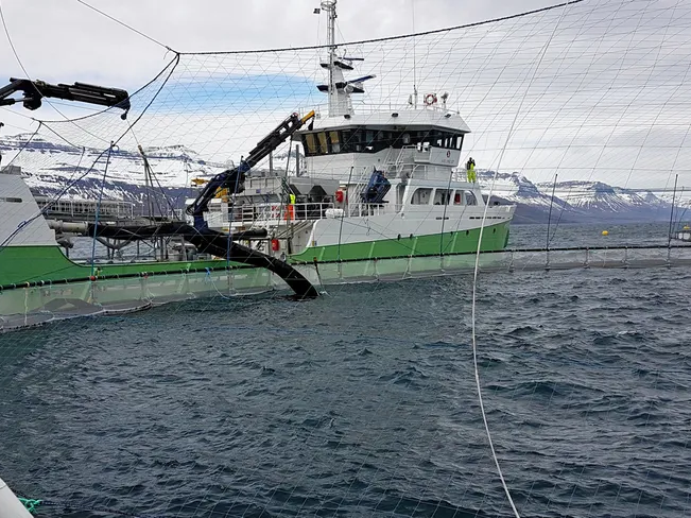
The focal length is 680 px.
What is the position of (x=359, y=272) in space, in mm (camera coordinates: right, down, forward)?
(415, 403, 20726)

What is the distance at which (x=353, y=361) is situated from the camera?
35.5ft

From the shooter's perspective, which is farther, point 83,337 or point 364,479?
point 83,337

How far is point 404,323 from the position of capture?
14.8 m

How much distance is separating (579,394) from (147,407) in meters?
5.41

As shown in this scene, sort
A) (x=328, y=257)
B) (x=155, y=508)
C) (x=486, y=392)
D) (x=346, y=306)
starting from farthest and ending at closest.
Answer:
(x=328, y=257) → (x=346, y=306) → (x=486, y=392) → (x=155, y=508)

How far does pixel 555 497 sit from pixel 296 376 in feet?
15.9

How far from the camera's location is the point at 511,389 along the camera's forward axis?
909 centimetres

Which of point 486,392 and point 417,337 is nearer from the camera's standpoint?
point 486,392

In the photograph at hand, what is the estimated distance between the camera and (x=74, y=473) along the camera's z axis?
6.02 meters

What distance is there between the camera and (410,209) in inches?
1039

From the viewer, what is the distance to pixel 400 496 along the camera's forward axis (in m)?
5.71

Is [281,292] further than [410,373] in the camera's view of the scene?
Yes

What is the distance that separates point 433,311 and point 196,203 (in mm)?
9271

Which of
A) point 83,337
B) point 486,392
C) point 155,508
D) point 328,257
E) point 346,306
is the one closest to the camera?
point 155,508

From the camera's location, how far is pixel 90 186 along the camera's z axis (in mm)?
18666

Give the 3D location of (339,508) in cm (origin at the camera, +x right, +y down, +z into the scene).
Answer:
(-5, 202, 548)

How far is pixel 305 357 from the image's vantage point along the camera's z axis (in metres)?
11.2

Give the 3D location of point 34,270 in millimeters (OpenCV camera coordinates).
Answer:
(-7823, 279, 16846)

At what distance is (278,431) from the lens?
733cm

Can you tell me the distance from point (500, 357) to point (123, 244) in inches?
551

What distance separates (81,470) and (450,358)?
20.9ft

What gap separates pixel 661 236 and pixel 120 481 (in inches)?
2889
